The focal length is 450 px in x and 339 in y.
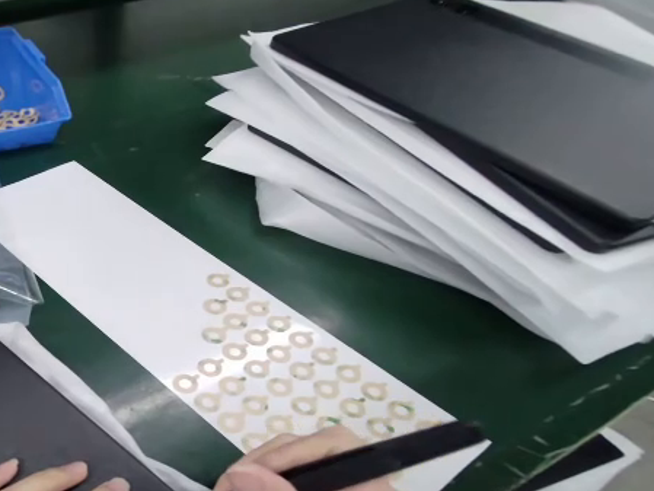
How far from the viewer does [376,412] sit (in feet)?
0.84

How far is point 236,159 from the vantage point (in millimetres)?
332

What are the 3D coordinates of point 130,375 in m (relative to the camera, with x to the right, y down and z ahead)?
(-0.088, 0.084, 0.209)

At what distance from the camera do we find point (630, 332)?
1.010 ft

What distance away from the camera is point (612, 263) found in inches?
10.95

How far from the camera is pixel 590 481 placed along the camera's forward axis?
31.39 inches

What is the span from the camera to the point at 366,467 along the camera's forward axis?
14.6cm

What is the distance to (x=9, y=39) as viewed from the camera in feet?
1.11

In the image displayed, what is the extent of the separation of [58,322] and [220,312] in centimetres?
9.5

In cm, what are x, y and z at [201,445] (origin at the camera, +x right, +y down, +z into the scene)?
(-4.9, 12.4, 20.0)

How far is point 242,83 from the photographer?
35.6 centimetres

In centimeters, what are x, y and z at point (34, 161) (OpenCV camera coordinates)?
(-20.1, -9.2, 30.6)

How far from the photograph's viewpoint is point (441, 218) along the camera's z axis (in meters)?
0.30
